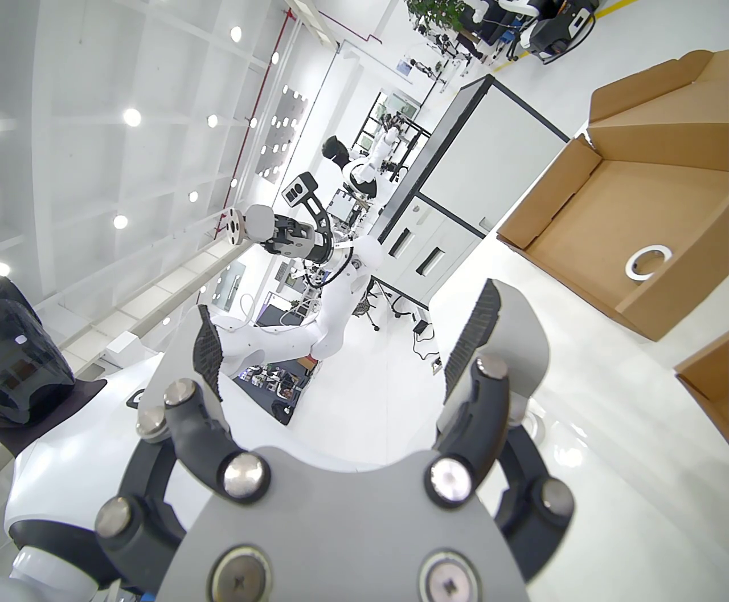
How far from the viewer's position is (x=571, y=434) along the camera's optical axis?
298mm

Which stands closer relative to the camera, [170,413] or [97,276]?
[170,413]

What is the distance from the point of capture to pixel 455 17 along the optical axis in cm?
311.4

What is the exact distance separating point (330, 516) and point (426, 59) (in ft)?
21.19

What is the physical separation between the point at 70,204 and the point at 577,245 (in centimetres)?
491.1

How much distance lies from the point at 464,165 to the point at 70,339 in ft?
18.92

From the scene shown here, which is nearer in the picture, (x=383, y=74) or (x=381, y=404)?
(x=381, y=404)

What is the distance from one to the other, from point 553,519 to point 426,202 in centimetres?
92.4

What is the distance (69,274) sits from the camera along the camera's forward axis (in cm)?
376.9

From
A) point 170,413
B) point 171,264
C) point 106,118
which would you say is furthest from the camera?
point 171,264

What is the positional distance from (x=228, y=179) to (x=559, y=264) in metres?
6.91

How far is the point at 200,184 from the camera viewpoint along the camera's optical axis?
540.4 cm

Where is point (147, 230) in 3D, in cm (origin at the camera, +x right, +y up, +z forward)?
(-353.6, 107.0, 476.0)

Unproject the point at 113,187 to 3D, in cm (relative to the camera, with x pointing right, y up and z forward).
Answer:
(-328.8, 146.0, 372.5)

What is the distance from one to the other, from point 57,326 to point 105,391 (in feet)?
17.52

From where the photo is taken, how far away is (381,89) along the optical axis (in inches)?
209.61

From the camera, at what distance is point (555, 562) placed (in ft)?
0.80

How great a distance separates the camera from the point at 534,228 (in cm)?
51.0

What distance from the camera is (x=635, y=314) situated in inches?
9.84

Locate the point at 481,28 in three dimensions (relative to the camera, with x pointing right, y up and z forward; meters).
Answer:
(1.527, 3.008, 2.876)

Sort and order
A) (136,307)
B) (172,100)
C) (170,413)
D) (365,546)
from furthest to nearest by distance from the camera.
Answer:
1. (136,307)
2. (172,100)
3. (170,413)
4. (365,546)

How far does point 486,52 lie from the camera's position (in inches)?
136.35
